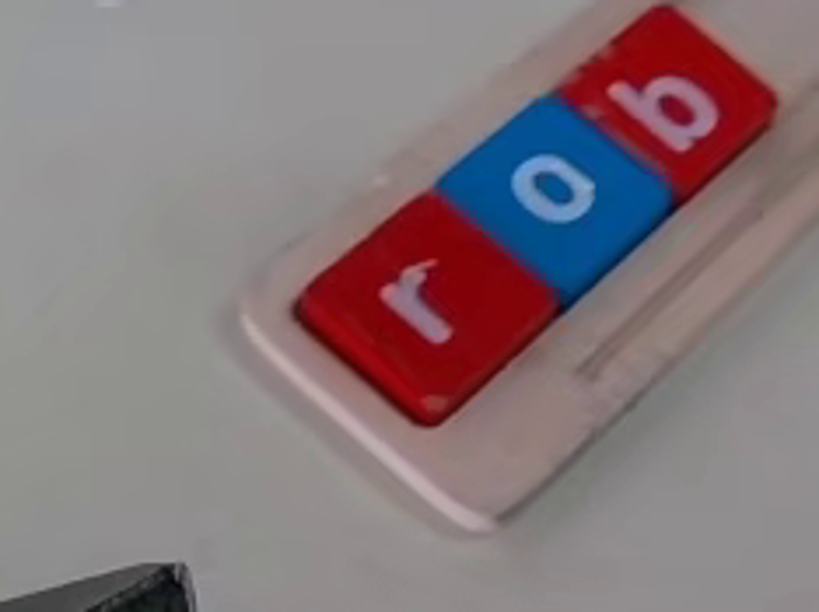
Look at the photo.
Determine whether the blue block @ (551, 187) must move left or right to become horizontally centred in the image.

left

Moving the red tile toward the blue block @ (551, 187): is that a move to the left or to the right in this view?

right

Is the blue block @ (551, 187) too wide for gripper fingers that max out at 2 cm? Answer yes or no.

yes

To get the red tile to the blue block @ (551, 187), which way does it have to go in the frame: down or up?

up

